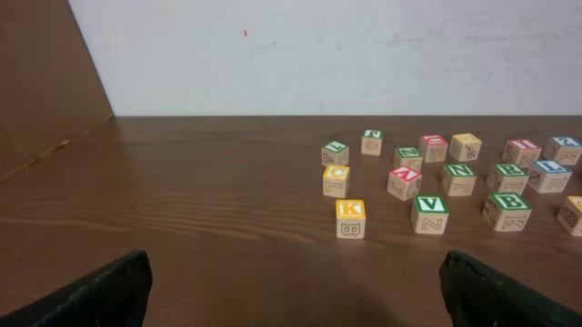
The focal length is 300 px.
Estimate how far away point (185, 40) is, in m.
0.58
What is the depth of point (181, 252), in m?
0.32
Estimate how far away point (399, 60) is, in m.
0.54
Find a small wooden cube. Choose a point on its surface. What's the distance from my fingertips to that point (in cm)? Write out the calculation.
Where the fingertips would meet: at (290, 268), depth ≈ 9.5 cm
Small wooden cube: at (507, 209), depth ≈ 30.2 cm
Forward = object depth − fingertip depth = 30.2 − 9.5 = 20.7 cm
Right of the fingertips ≈ 22.2 cm
Down from the fingertips ≈ 1.3 cm
Total distance = √(forward² + right² + down²) = √(20.7² + 22.2² + 1.3²) = 30.4 cm
